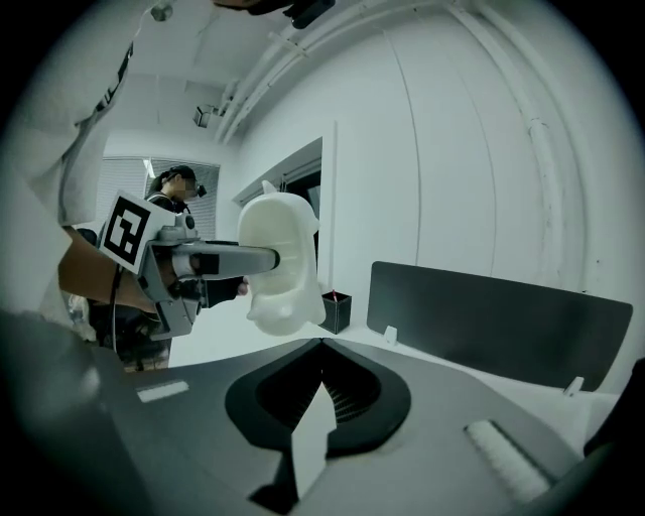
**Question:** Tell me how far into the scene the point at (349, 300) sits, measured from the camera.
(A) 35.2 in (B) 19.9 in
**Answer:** (B)

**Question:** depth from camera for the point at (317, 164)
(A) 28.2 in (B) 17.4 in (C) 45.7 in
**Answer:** (C)

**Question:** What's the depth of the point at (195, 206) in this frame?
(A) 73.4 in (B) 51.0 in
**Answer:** (A)

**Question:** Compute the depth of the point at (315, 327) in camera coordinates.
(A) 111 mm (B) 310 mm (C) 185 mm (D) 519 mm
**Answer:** (D)

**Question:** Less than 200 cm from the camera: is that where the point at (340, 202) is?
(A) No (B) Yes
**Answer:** (B)

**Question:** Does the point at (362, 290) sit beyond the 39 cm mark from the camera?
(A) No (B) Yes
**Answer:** (B)

